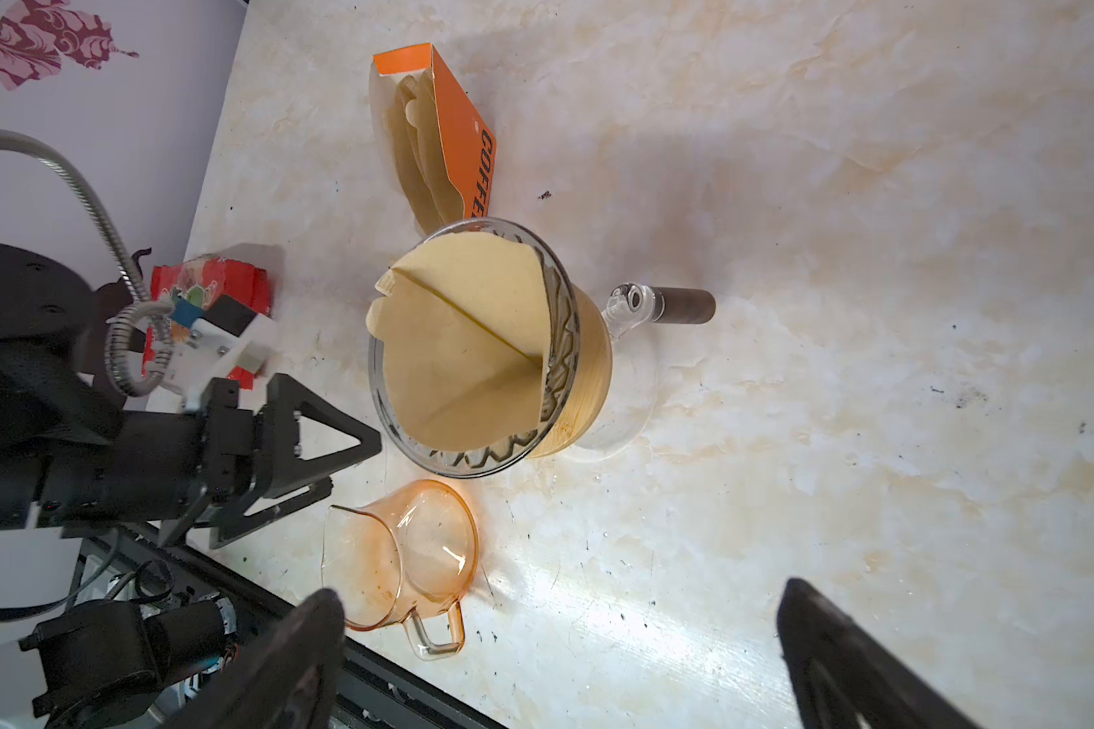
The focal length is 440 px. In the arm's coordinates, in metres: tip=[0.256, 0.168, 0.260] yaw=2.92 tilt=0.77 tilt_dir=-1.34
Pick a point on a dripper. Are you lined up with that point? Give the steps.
Dripper: at (479, 459)
Where the gripper would land if it went straight down: (689, 502)
Offset right in the picture ≈ -0.061 m
Offset up in the picture ≈ 0.029 m
Picture right, in the arm's axes = (cos(yaw), sin(yaw)) = (cos(2.92), sin(2.92)) = (-0.976, 0.220)
Picture up, in the arm's axes = (-sin(yaw), cos(yaw)) = (-0.220, -0.976)
Move = offset right × picture right + offset up × picture up = -0.061 × (-0.976, 0.220) + 0.029 × (-0.220, -0.976) = (0.053, -0.042) m
Target = tip + move = (0.256, 0.168) + (0.053, -0.042) = (0.309, 0.126) m
Distance to move = √(0.053² + (-0.042)²) = 0.068 m
Lined up (within 0.02 m)? 0.068 ≥ 0.02, so no
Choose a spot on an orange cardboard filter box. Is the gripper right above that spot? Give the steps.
Orange cardboard filter box: at (460, 137)
Where the gripper would land if it went straight down: (689, 502)
Offset right in the picture ≈ -0.154 m
Offset up in the picture ≈ 0.271 m
Picture right, in the arm's axes = (cos(yaw), sin(yaw)) = (cos(2.92), sin(2.92)) = (-0.976, 0.220)
Picture up, in the arm's axes = (-sin(yaw), cos(yaw)) = (-0.220, -0.976)
Move = offset right × picture right + offset up × picture up = -0.154 × (-0.976, 0.220) + 0.271 × (-0.220, -0.976) = (0.091, -0.298) m
Target = tip + move = (0.256, 0.168) + (0.091, -0.298) = (0.347, -0.130) m
Distance to move = √(0.091² + (-0.298)²) = 0.312 m
Lined up (within 0.02 m)? 0.312 ≥ 0.02, so no
